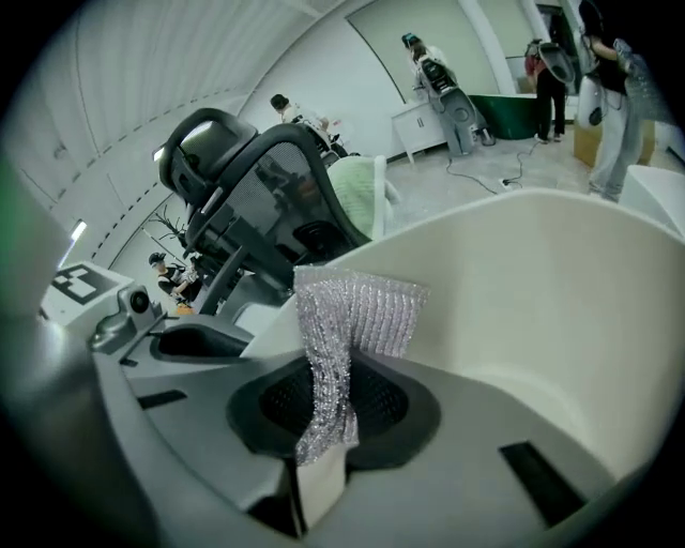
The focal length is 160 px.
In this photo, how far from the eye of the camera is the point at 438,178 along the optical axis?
1.508 m

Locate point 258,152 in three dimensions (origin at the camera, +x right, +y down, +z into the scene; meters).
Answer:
(-0.181, -0.258, 0.284)

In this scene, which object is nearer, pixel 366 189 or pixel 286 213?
pixel 286 213

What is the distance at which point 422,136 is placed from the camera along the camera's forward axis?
5.559ft

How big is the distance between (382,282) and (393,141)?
2891 mm

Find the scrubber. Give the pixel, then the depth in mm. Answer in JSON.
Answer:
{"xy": [358, 311], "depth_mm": 100}

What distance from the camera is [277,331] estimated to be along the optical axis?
3.96 inches

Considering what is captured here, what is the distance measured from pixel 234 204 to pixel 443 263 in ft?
1.510

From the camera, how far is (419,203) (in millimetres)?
1455

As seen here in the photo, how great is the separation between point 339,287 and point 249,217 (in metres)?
0.432

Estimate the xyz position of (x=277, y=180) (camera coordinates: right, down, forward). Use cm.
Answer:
(-15.9, -22.5, 35.8)

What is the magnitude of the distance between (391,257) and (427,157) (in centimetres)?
270.0

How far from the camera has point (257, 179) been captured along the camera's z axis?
0.334 m

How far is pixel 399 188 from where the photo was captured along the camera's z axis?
1808 mm

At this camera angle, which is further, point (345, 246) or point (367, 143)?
point (367, 143)

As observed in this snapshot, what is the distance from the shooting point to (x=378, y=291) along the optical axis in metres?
0.101

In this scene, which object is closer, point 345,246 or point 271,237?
point 271,237

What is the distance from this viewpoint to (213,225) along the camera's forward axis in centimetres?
18.6
